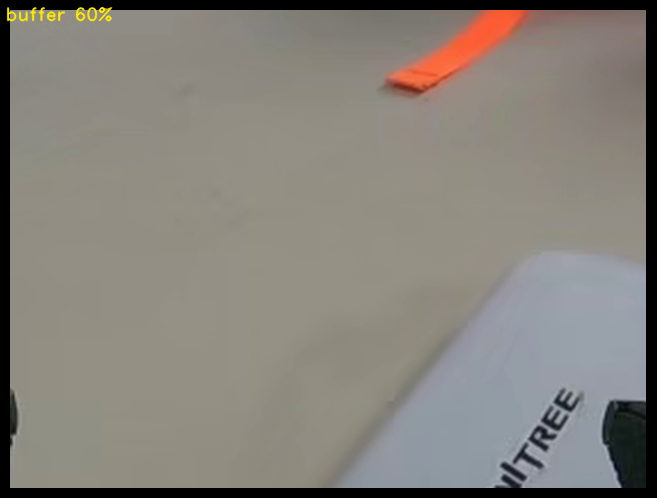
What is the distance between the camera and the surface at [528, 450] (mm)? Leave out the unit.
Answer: 184
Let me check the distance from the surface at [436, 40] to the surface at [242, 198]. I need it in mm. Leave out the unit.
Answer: 139
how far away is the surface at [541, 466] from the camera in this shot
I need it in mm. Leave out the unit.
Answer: 180
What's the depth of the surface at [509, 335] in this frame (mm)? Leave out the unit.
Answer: 217
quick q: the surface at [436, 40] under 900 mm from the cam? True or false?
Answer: True.
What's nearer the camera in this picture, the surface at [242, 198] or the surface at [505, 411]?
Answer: surface at [505, 411]
